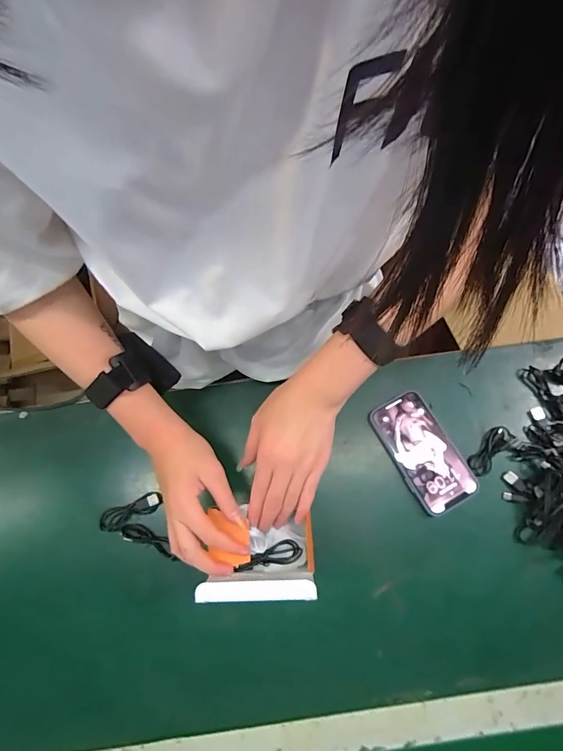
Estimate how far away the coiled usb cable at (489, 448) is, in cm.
49.7
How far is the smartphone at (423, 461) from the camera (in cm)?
50.1
